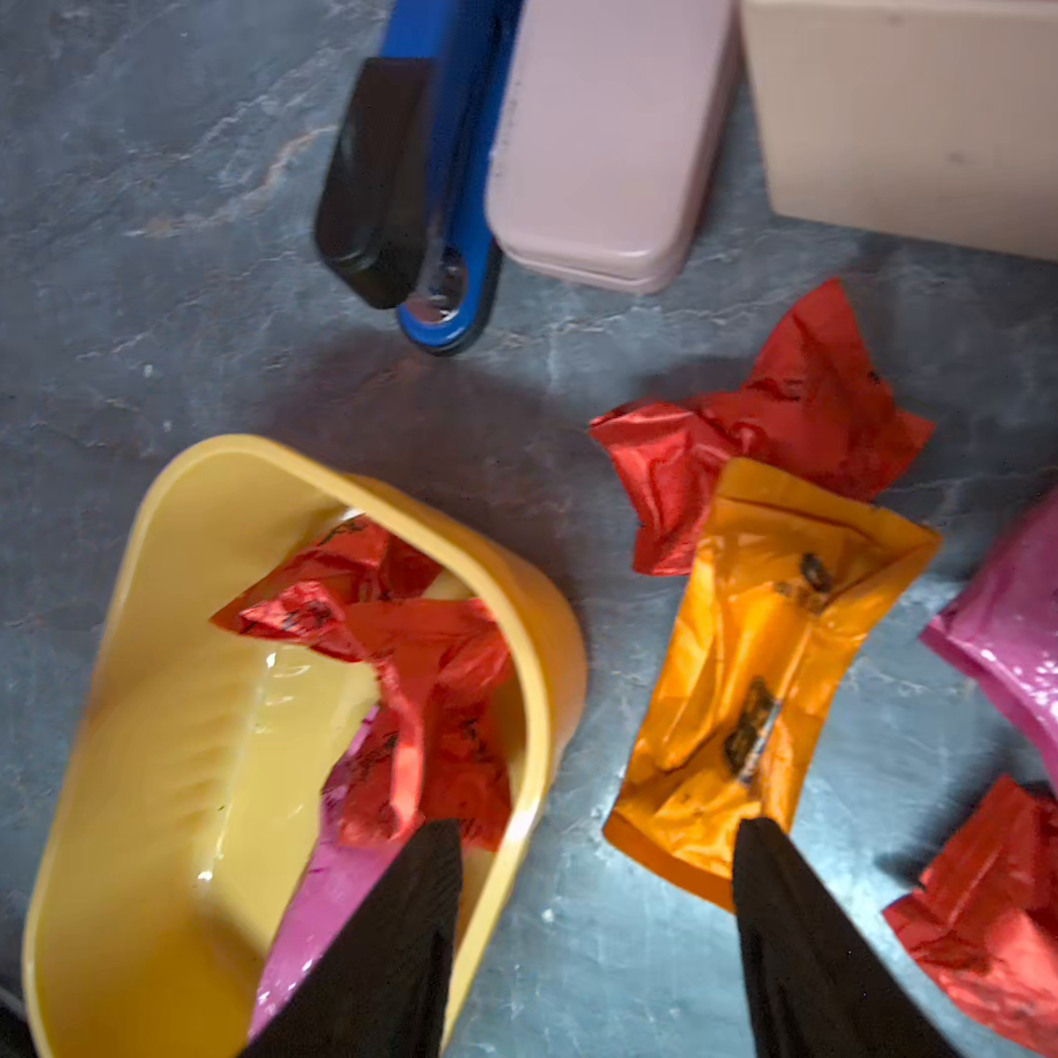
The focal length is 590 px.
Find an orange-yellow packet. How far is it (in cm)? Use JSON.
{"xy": [806, 563], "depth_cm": 15.5}
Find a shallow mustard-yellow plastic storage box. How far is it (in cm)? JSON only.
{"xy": [219, 725], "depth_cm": 25.8}
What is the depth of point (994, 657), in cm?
15.0
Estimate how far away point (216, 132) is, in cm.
27.7
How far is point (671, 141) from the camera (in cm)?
17.5
